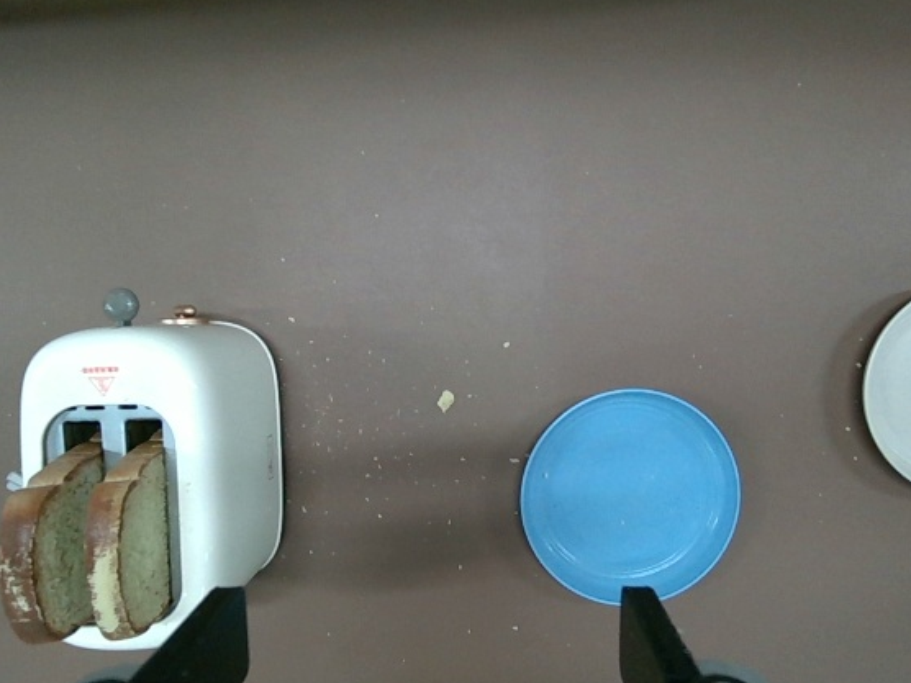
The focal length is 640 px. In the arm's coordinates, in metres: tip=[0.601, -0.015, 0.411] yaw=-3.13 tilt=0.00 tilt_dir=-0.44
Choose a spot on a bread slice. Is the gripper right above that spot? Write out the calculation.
Bread slice: pixel (46, 598)
Going straight down, the gripper lands at: (466, 389)
Offset right in the picture ≈ -0.241 m
Offset up in the picture ≈ -0.089 m
Picture right, in the arm's axes = (cos(yaw), sin(yaw)) = (cos(-3.13), sin(-3.13)) = (-1.000, -0.012)
Picture up, in the arm's axes = (-sin(yaw), cos(yaw)) = (0.012, -1.000)
Move = offset right × picture right + offset up × picture up = -0.241 × (-1.000, -0.012) + (-0.089) × (0.012, -1.000) = (0.240, 0.092) m
New position = tip + move = (0.601, -0.015) + (0.240, 0.092) = (0.841, 0.077) m
Length of the move = √(0.240² + 0.092²) = 0.257 m
Lined up (within 0.02 m)? 0.257 ≥ 0.02, so no
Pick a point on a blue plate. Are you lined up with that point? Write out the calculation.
Blue plate: pixel (631, 477)
Going straight down, the gripper lands at: (466, 389)
Offset right in the picture ≈ 0.150 m
Offset up in the picture ≈ -0.084 m
Picture right, in the arm's axes = (cos(yaw), sin(yaw)) = (cos(-3.13), sin(-3.13)) = (-1.000, -0.012)
Picture up, in the arm's axes = (-sin(yaw), cos(yaw)) = (0.012, -1.000)
Move = offset right × picture right + offset up × picture up = 0.150 × (-1.000, -0.012) + (-0.084) × (0.012, -1.000) = (-0.151, 0.082) m
New position = tip + move = (0.601, -0.015) + (-0.151, 0.082) = (0.450, 0.067) m
Length of the move = √((-0.151)² + 0.082²) = 0.172 m
Lined up (within 0.02 m)? 0.172 ≥ 0.02, so no
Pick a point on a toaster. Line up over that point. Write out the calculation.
Toaster: pixel (192, 379)
Going straight down, the gripper lands at: (466, 389)
Offset right in the picture ≈ -0.180 m
Offset up in the picture ≈ 0.030 m
Picture right, in the arm's axes = (cos(yaw), sin(yaw)) = (cos(-3.13), sin(-3.13)) = (-1.000, -0.012)
Picture up, in the arm's axes = (-sin(yaw), cos(yaw)) = (0.012, -1.000)
Move = offset right × picture right + offset up × picture up = -0.180 × (-1.000, -0.012) + 0.030 × (0.012, -1.000) = (0.180, -0.028) m
New position = tip + move = (0.601, -0.015) + (0.180, -0.028) = (0.781, -0.043) m
Length of the move = √(0.180² + (-0.028)²) = 0.182 m
Lined up to begin with (within 0.02 m)? 0.182 ≥ 0.02, so no
